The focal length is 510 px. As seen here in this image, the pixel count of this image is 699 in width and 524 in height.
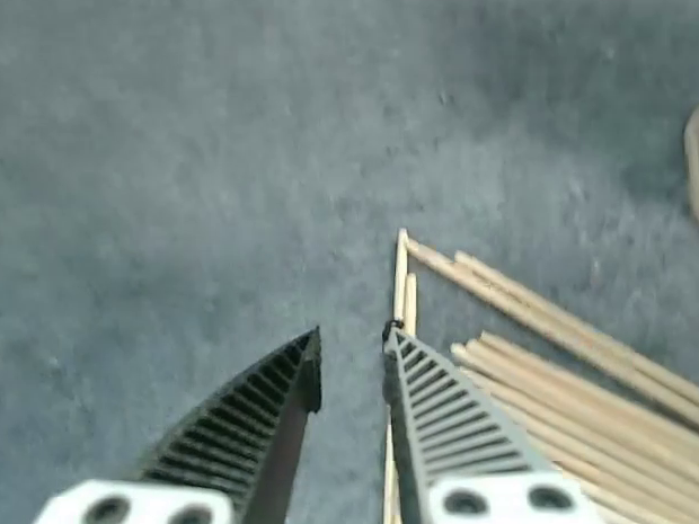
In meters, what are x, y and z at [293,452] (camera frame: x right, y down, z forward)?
(-0.011, 0.039, 0.104)

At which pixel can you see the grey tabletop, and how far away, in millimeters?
[155,161], 283 millimeters

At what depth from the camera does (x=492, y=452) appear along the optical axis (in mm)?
89

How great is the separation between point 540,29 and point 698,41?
0.247ft

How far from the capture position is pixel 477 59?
0.268 m

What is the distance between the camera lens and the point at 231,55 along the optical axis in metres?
0.295

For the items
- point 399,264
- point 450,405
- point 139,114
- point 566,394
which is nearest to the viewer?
point 450,405

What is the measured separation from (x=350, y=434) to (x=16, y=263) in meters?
0.206

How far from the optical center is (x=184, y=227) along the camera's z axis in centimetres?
26.8

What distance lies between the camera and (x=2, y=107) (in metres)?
0.313

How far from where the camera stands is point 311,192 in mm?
261

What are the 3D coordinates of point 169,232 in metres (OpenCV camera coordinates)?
(-0.095, -0.015, 0.269)

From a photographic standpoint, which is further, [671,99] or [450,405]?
[671,99]

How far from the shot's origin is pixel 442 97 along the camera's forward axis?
26.5cm

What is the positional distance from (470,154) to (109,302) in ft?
0.651

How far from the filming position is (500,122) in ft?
0.838

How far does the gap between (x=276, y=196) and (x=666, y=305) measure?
186 mm

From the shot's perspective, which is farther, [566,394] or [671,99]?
[671,99]

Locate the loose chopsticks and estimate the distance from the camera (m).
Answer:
(545, 367), 0.217 m
